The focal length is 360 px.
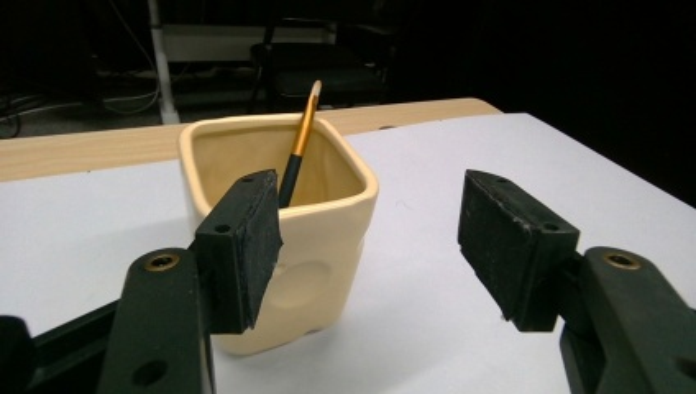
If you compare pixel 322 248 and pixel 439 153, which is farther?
pixel 439 153

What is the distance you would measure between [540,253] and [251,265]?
2.48 inches

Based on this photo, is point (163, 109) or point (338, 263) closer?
point (338, 263)

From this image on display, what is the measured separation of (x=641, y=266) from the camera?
0.068 meters

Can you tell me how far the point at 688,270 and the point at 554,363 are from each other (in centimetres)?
21.1

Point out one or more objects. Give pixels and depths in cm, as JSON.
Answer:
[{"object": "brush", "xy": [299, 140], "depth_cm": 19.8}]

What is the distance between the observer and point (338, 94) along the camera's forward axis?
3.632 ft

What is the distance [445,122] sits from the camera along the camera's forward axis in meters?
0.474

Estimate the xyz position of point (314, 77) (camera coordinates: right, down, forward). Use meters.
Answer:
(-0.102, -0.367, 1.097)

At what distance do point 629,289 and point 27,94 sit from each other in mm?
2072

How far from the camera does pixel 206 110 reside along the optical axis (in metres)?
1.683

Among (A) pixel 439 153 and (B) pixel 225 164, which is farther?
(A) pixel 439 153

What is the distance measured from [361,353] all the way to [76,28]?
62.76 inches

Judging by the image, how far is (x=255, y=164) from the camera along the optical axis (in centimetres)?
21.0

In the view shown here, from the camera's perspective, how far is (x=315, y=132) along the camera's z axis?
8.09 inches

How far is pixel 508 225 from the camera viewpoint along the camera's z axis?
0.083 m

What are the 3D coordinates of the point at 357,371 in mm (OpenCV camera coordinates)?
(5, 101, 206)

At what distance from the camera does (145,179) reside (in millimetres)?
304
